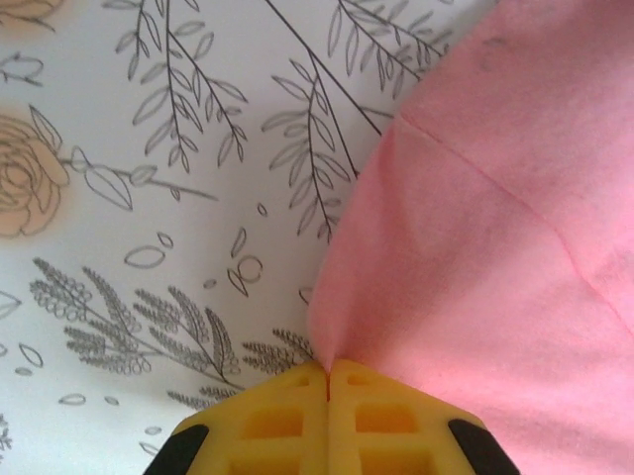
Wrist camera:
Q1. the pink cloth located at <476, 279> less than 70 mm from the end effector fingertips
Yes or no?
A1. Yes

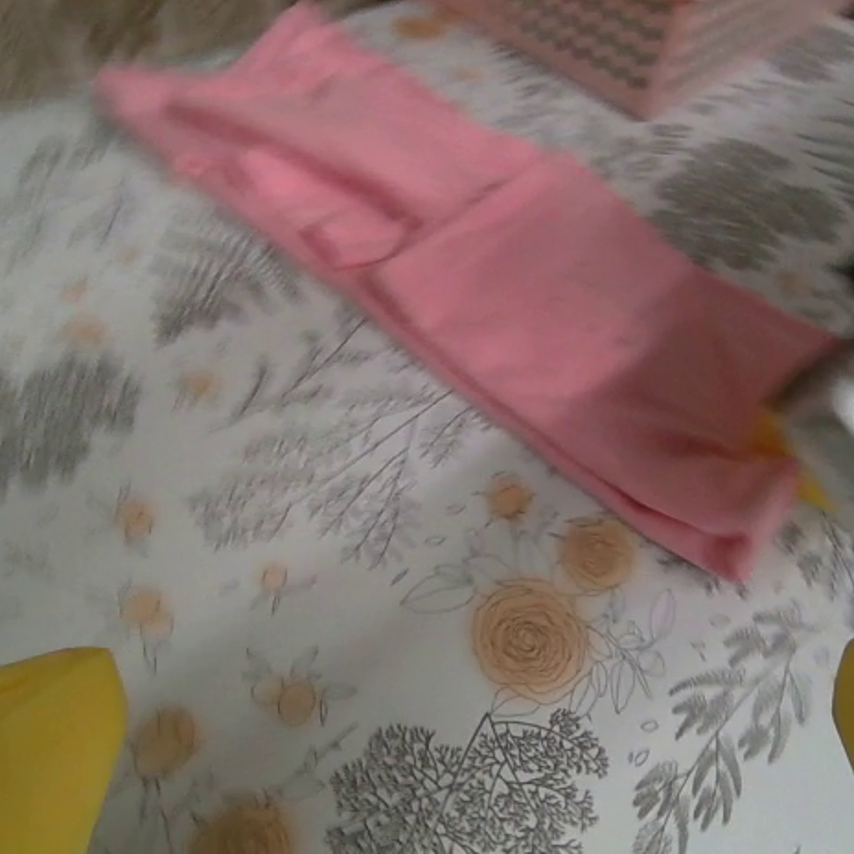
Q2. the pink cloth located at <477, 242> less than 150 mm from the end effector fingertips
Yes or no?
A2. No

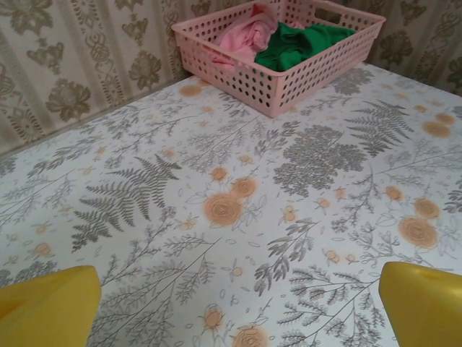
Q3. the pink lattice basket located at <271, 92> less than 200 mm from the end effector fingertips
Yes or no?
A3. No

